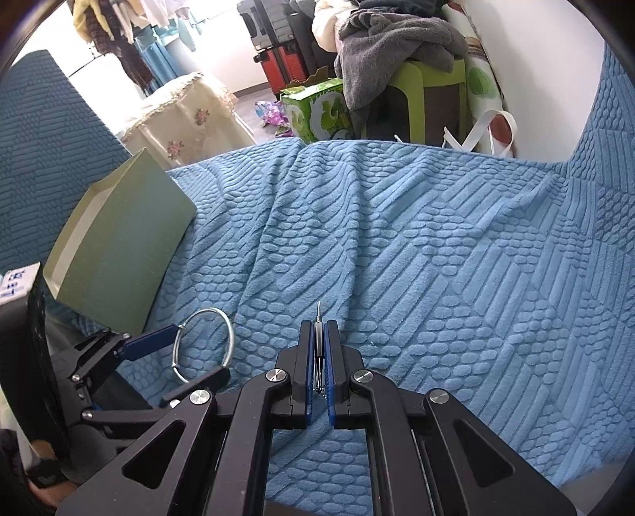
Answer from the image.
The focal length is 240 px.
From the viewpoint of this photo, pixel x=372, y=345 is 15.2 cm away.
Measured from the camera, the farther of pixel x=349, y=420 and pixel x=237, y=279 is pixel x=237, y=279.
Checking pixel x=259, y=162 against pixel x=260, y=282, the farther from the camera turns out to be pixel x=259, y=162.
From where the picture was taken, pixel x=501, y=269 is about 15.3 cm away.
